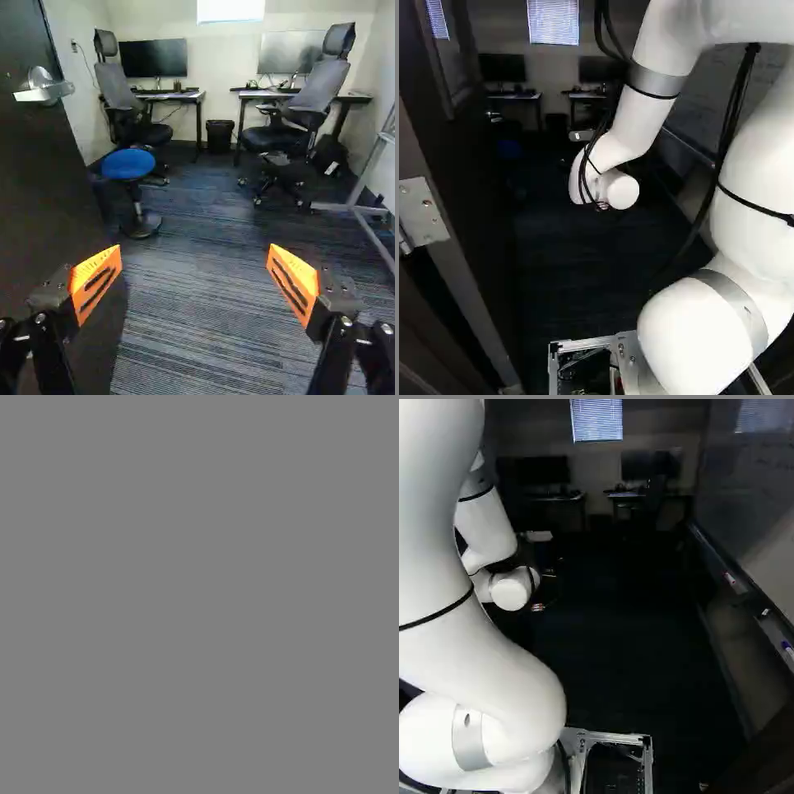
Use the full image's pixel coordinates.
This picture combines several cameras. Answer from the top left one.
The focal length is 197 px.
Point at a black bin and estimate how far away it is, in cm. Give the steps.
Location: (220, 135)
Opposite edges: (220, 120), (220, 153)
Size in pixels = 153 − 120 = 33 px
True size ≈ 41.4 cm
Distance from the camera = focal length × true size / size in pixels = 197 × 41.4 / 33 = 247.1 cm
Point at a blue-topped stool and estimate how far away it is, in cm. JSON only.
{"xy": [128, 164], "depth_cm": 113.6}
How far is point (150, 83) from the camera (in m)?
2.582
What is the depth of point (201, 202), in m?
1.766
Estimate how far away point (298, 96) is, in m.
1.583
